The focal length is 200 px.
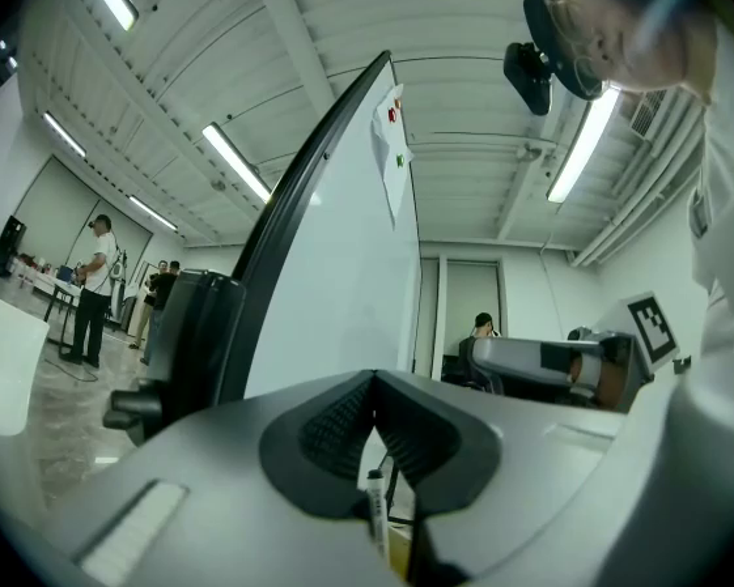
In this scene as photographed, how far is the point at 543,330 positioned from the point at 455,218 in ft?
5.51

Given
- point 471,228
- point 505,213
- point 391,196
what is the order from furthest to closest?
point 471,228 > point 505,213 > point 391,196

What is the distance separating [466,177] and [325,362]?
6.834 feet

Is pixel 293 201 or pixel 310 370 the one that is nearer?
pixel 293 201

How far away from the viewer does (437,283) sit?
7.815 ft

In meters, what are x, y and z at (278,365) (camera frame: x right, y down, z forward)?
(-0.050, 0.041, 0.105)

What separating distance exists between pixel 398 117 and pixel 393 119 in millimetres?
100

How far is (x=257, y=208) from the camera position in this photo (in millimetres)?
2600

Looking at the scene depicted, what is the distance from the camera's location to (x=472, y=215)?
2028mm

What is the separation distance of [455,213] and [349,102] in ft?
7.66

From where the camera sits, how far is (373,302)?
10.83 inches

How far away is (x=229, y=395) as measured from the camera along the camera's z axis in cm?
7.3

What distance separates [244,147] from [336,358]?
246.1 centimetres

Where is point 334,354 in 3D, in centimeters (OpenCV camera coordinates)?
(-2.9, 5.5, 17.2)

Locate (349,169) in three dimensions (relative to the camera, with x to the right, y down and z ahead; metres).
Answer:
(-0.017, -0.115, 0.162)

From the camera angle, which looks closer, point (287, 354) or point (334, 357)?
point (287, 354)

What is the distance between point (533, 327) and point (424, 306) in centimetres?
130.4

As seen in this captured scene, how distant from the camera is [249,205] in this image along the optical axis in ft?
8.16

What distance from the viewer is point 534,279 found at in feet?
6.47

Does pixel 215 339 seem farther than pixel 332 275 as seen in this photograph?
No

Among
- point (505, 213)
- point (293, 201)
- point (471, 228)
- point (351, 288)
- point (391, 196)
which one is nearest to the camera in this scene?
point (293, 201)

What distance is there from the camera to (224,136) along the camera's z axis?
3.885 feet

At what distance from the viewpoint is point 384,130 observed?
24.6 centimetres
